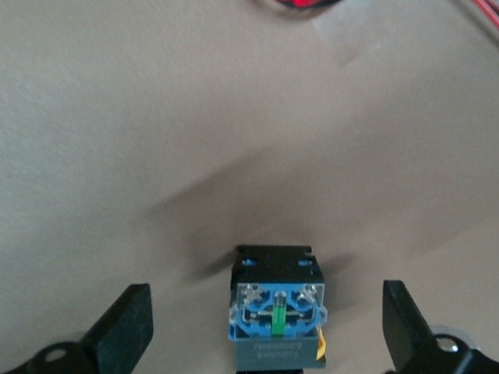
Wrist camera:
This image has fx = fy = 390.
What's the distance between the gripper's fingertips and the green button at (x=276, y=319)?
0.7 inches
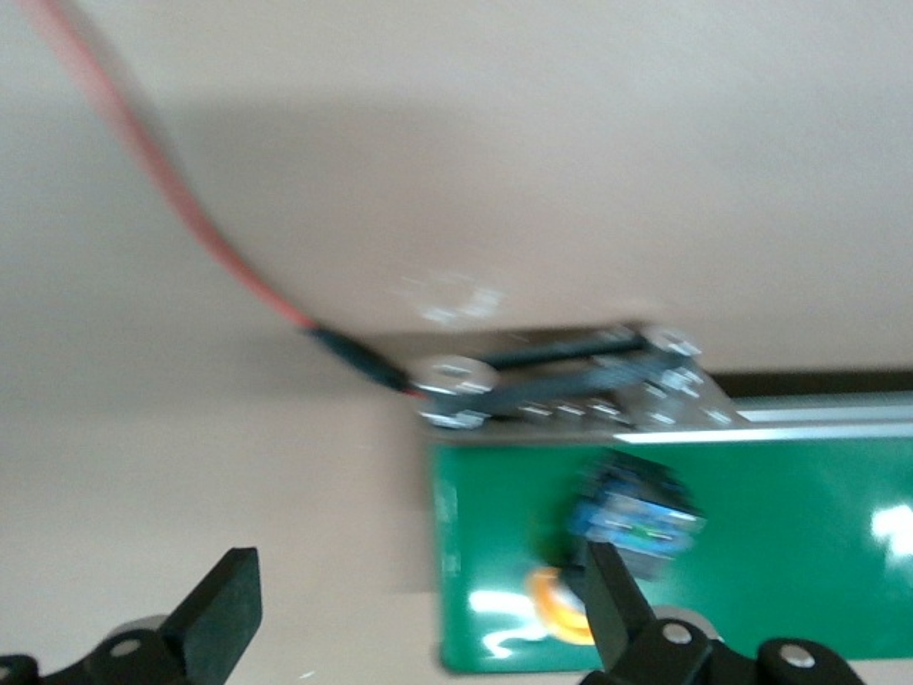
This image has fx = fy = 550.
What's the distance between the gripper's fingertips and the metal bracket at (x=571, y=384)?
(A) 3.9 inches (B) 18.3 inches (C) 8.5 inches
(A)
